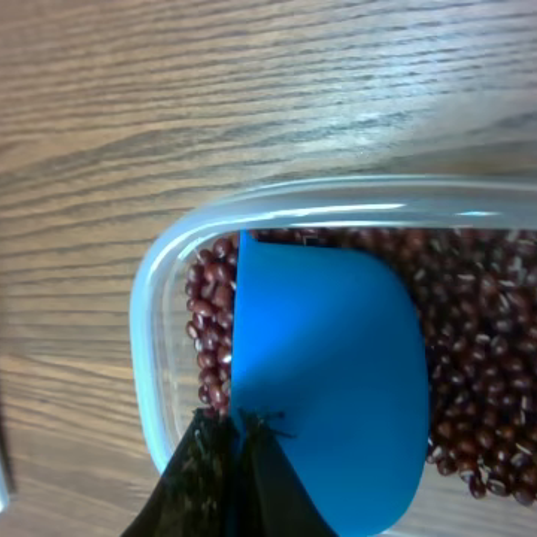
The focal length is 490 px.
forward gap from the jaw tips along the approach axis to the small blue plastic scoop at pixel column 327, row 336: 2.4cm
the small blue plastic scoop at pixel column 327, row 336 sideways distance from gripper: Right 2.0cm
